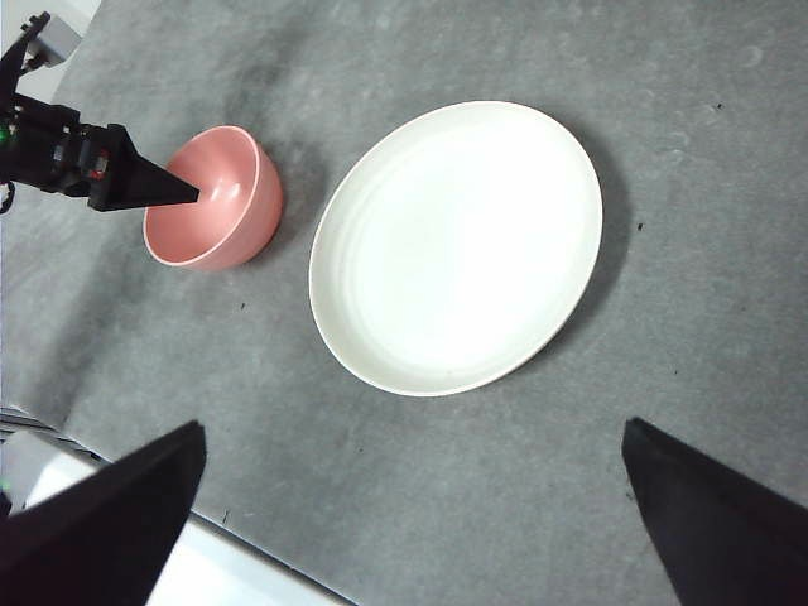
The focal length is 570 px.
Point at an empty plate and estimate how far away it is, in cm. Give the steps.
Pixel: (455, 246)
Endpoints: (341, 364), (571, 133)
Size in the image = sqrt((571 - 341)**2 + (364 - 133)**2) = 326 px
Actual size ~ 19.9 cm
Depth = focal length * actual size / size in the image = 570 * 19.9 / 326 = 34.8 cm
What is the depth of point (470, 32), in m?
0.440
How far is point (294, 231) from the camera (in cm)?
45.8
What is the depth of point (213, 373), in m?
0.447
